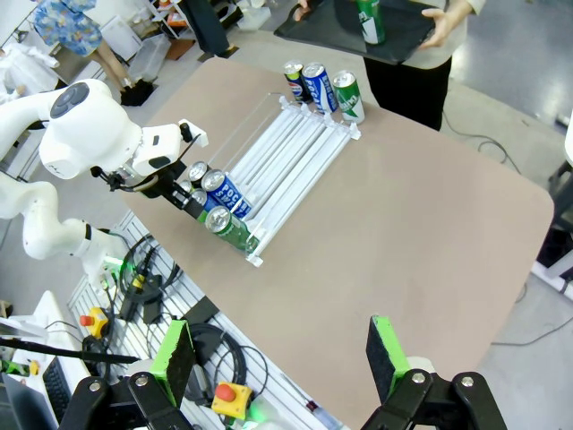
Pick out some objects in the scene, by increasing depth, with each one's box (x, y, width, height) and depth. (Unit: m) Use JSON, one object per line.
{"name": "blue soda can", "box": [191, 189, 29, 24], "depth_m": 0.624}
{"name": "blue soda can", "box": [201, 169, 51, 50], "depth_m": 0.624}
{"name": "blue soda can", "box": [303, 63, 35, 50], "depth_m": 0.669}
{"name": "clear plastic bin", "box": [206, 93, 155, 174], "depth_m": 0.780}
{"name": "clear plastic bin", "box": [129, 34, 41, 48], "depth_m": 2.763}

